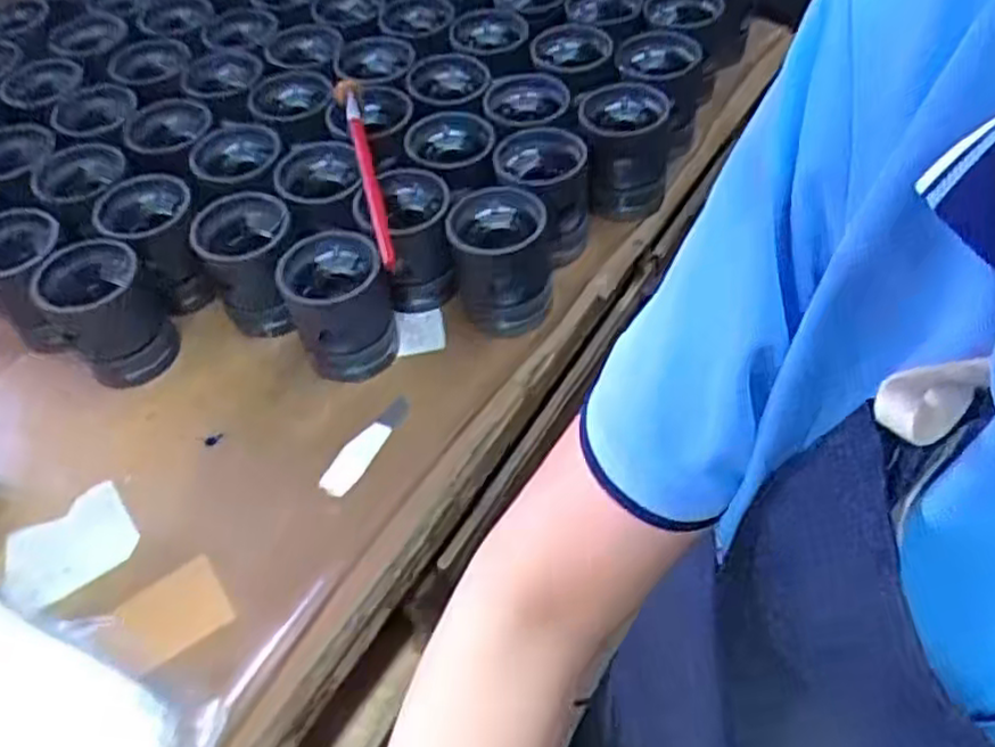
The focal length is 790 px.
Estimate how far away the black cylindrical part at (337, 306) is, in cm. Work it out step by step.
Edges: (312, 234), (369, 378)
Real span ≈ 14.7 cm
Span in the image = √((369 - 312)² + (378 - 234)²) = 155 px
Depth = focal length × real span / span in the image = 790 × 14.7 / 155 = 74.9 cm
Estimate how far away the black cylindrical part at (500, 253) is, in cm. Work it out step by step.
Edges: (501, 186), (501, 337)
Real span ≈ 14.4 cm
Span in the image = 337 - 186 = 151 px
Depth = focal length × real span / span in the image = 790 × 14.4 / 151 = 75.3 cm
